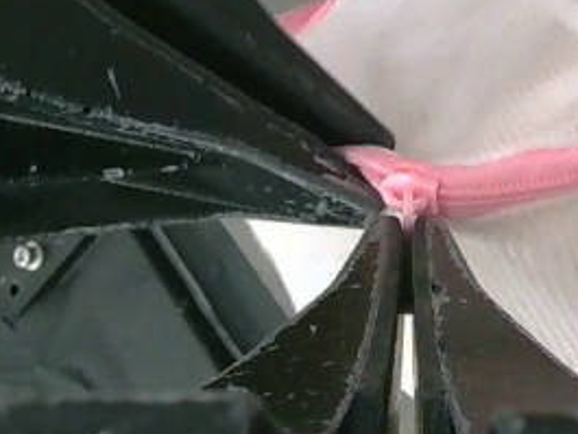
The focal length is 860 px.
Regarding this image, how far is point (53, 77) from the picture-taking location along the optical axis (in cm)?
11.4

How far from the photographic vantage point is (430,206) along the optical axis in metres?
0.14

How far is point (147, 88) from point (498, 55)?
6.6 cm

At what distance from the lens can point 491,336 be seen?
0.299 feet

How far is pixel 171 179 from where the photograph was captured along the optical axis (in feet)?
0.52

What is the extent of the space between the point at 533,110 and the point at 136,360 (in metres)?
0.29

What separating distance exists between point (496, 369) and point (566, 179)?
7.0 cm

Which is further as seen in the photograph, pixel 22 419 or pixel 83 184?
pixel 83 184

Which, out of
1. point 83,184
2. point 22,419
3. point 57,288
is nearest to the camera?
point 22,419

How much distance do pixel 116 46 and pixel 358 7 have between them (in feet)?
0.23

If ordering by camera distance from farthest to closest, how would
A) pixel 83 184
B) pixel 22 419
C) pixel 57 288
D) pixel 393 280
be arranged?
pixel 57 288 → pixel 83 184 → pixel 393 280 → pixel 22 419

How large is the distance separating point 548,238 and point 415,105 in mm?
38

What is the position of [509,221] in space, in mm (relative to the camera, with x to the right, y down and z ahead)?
(41, 1, 156)

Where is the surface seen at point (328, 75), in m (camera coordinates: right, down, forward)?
(0.007, -0.026, 0.155)

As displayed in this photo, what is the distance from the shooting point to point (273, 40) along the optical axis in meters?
0.14

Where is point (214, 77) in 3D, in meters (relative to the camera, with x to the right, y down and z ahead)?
(-0.011, -0.022, 0.136)

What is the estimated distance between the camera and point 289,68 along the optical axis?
0.481 ft

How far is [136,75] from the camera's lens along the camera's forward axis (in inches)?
4.91

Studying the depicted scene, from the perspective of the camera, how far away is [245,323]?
383 mm

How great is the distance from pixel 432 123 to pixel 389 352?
0.08 m

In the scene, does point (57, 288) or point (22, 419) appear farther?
point (57, 288)

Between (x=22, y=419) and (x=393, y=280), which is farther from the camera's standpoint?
(x=393, y=280)

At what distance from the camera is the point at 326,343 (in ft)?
0.30
